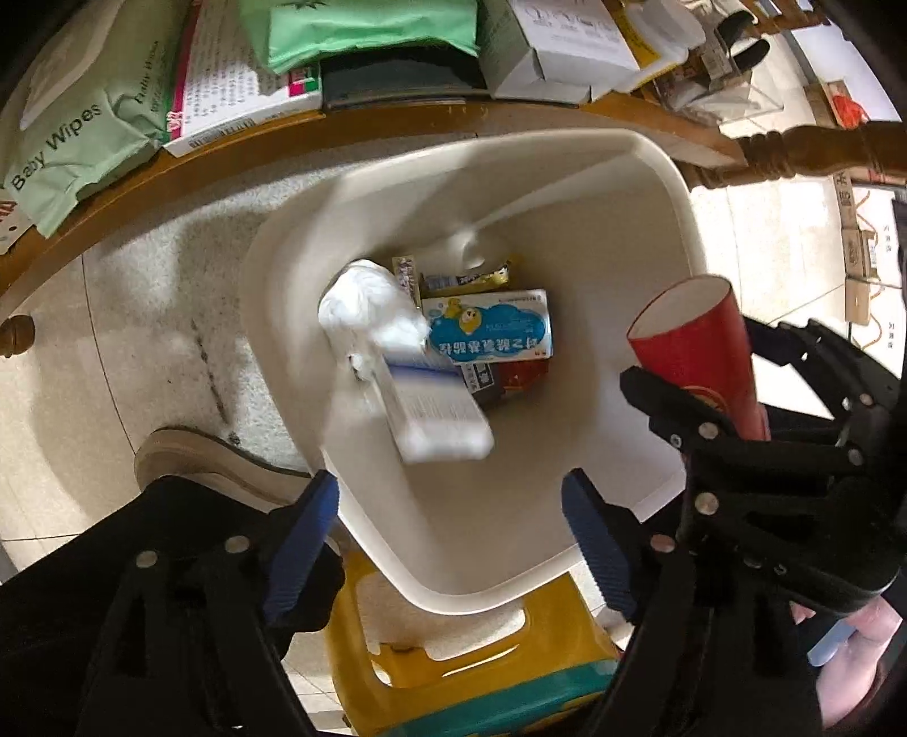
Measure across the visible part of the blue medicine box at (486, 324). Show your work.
Physical size ≈ 6.1 cm
Endpoints: (484, 292), (490, 363)
Size in the image = √((490 - 484)² + (363 - 292)²) = 71 px
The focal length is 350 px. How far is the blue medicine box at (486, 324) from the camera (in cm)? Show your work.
Distance from the camera = focal length × physical size / size in the image = 350 × 6.1 / 71 = 30.1 cm
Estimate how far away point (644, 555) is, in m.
0.066
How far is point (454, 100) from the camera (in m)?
0.138
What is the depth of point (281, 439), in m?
0.336
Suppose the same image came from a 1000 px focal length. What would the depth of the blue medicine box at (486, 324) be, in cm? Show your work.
Distance from the camera = focal length × physical size / size in the image = 1000 × 6.1 / 71 = 85.9 cm
